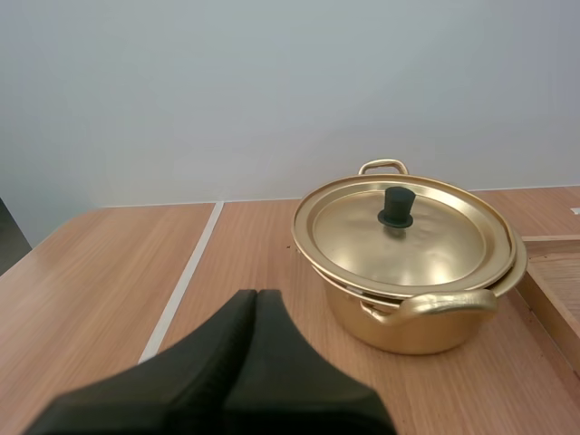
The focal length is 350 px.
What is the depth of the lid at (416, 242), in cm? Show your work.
Real size ~ 16.5 cm
Edge pixels: (309, 194), (496, 278)
Size in the image = sqrt((496 - 309)**2 + (278 - 194)**2) = 205 px
Distance from the camera = focal length * real size / size in the image = 350 * 16.5 / 205 = 28.2 cm
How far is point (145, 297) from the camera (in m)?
0.337
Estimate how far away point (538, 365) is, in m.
0.247
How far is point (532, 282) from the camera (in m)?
0.289
